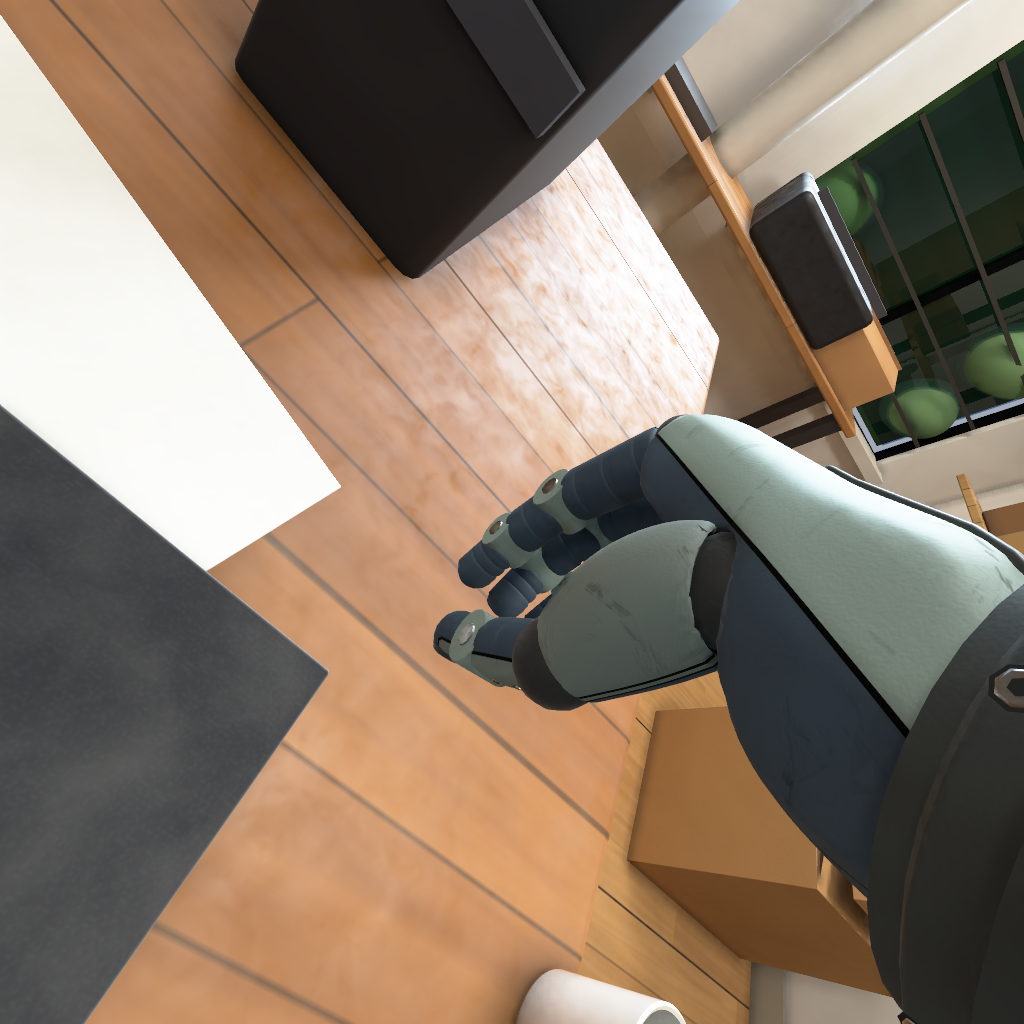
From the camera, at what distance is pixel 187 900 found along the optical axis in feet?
0.842

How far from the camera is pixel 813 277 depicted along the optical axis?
6.238 feet

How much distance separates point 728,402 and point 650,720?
1.732m

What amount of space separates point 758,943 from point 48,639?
84.27 inches

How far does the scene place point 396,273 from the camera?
499 mm

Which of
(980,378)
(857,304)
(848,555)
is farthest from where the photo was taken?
(980,378)

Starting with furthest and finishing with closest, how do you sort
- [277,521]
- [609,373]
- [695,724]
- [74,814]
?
[695,724] → [609,373] → [277,521] → [74,814]

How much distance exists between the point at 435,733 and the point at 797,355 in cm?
263.3

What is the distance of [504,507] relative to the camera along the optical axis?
1.654 feet

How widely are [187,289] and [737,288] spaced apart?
2612 mm

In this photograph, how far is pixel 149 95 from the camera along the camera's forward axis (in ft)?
1.233

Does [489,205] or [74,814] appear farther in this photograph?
[489,205]

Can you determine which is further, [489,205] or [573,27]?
[489,205]

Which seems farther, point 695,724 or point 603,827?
point 695,724

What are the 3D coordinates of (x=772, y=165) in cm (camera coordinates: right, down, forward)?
(103.3, -137.3, 209.7)

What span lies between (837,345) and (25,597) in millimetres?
2429

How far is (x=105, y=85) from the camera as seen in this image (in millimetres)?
355

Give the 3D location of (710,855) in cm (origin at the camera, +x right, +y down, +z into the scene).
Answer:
(53.9, 93.3, 143.7)

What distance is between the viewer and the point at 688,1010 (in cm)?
157.0

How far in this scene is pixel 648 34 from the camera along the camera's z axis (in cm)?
34.1

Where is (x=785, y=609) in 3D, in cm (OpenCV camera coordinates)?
(3.2, 1.2, 6.3)

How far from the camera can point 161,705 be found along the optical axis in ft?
0.748

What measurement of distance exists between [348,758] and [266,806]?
0.052 metres
